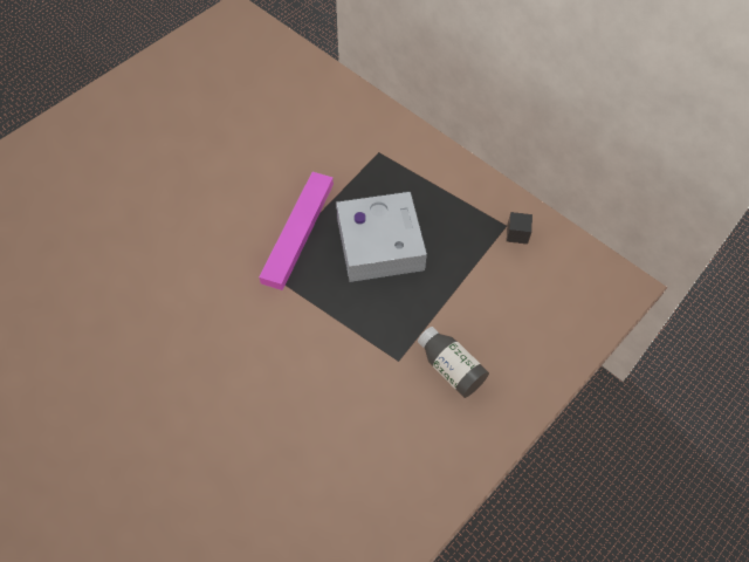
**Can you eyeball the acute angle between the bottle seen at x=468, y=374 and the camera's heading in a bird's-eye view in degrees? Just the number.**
42

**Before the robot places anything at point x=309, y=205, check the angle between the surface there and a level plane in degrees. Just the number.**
0

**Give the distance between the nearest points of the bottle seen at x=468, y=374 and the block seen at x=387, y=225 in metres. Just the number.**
0.11

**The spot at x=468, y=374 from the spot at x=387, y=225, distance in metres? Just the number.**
0.26

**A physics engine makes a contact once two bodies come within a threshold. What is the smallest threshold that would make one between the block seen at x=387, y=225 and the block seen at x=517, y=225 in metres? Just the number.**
0.13

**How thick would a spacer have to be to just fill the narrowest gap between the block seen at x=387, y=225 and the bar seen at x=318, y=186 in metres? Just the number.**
0.03

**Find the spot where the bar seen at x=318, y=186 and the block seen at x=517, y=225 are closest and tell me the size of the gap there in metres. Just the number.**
0.28

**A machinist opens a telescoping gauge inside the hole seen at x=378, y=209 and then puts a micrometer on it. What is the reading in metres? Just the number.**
0.03

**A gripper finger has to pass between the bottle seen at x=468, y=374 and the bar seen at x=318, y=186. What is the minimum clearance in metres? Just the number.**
0.21

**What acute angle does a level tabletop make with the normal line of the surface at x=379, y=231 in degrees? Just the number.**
90

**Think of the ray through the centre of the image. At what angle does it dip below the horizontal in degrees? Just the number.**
59

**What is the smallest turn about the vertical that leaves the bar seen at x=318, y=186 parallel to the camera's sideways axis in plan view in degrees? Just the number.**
71

